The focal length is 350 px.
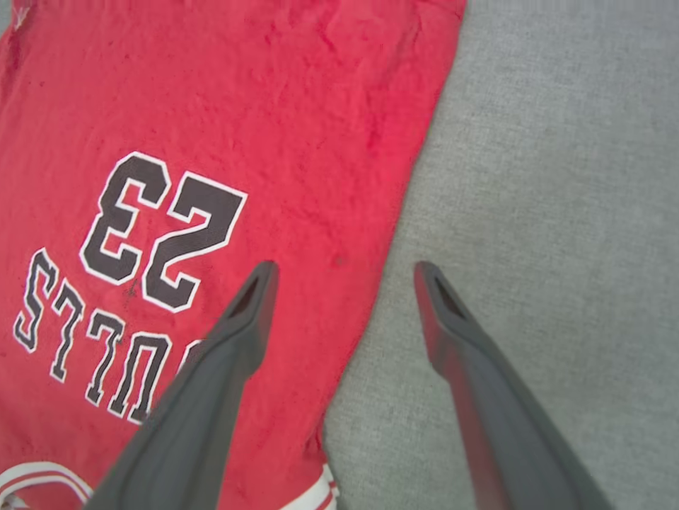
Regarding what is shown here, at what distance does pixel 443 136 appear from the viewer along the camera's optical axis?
0.626 feet

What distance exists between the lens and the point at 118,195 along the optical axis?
21.7 centimetres

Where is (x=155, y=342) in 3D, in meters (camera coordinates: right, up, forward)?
(-0.112, -0.053, 0.208)

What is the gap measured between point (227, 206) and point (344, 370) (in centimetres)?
11.7

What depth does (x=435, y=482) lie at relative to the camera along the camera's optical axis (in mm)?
182

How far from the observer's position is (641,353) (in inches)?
6.69

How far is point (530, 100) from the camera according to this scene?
187mm

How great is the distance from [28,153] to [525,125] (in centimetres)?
32.4

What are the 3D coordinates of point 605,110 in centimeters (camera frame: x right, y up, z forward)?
(14.4, 7.9, 18.1)

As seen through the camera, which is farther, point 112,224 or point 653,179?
point 112,224

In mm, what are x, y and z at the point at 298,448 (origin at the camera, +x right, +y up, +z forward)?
(-23, -109, 194)

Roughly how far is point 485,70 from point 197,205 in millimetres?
185

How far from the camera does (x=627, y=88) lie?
181 mm

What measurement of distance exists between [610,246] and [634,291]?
0.03 metres

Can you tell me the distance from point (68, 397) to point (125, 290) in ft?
0.28

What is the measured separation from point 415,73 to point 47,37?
269mm

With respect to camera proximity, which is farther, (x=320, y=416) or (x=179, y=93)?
(x=179, y=93)

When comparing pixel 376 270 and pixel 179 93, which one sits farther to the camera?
pixel 179 93

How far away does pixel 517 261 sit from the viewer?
0.18 m

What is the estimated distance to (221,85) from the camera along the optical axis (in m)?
0.21

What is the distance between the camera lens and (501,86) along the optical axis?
7.47 inches
